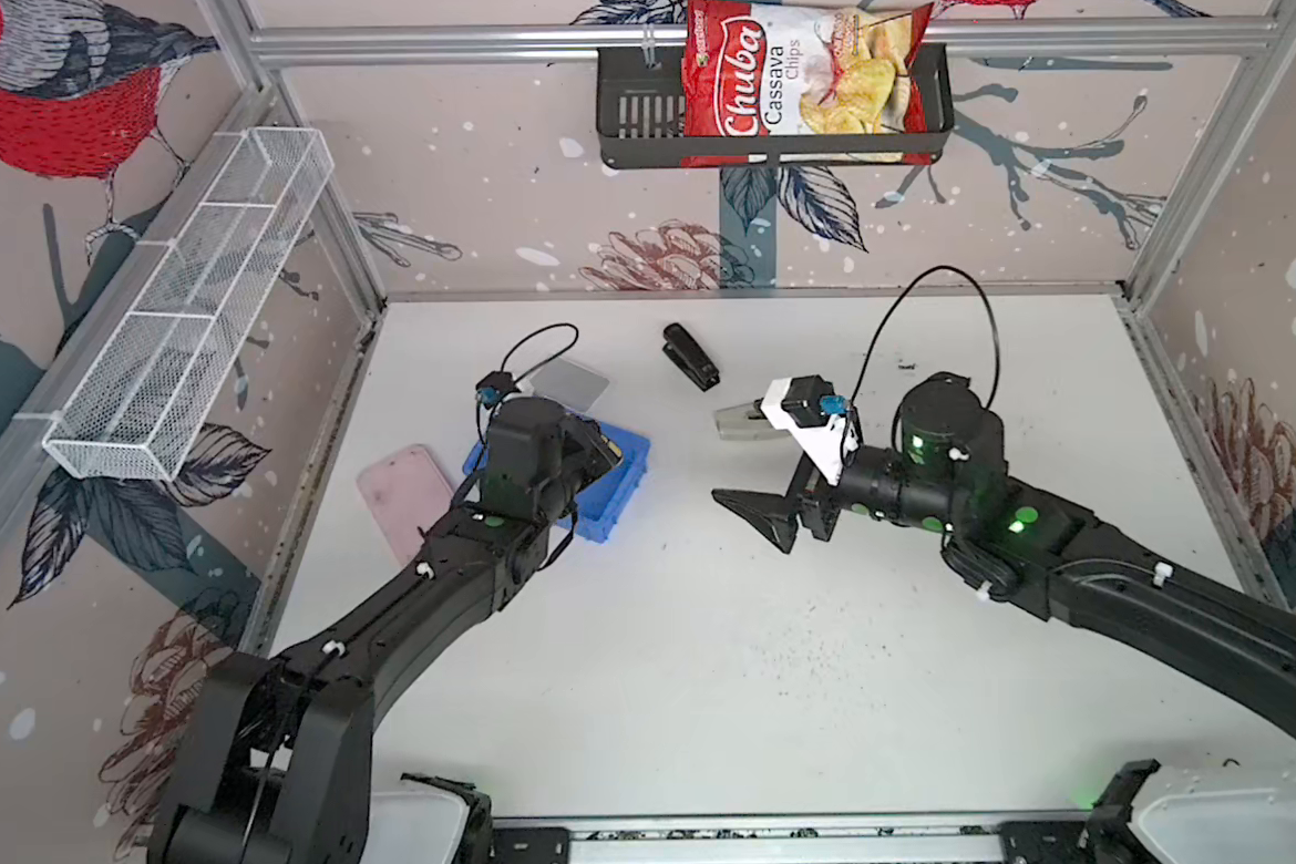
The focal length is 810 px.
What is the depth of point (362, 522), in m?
0.988
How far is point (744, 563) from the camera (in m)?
0.953
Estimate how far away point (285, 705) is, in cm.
46.2
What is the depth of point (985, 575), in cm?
57.0
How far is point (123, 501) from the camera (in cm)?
77.2
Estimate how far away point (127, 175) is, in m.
0.783
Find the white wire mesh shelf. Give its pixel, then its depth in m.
(131, 412), 0.707 m
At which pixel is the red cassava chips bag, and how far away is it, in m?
(749, 68), 0.890 m
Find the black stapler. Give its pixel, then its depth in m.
(700, 370), 1.103 m
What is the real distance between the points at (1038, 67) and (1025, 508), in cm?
65.4
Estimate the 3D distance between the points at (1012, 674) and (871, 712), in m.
0.159
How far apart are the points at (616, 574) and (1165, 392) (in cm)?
81.2
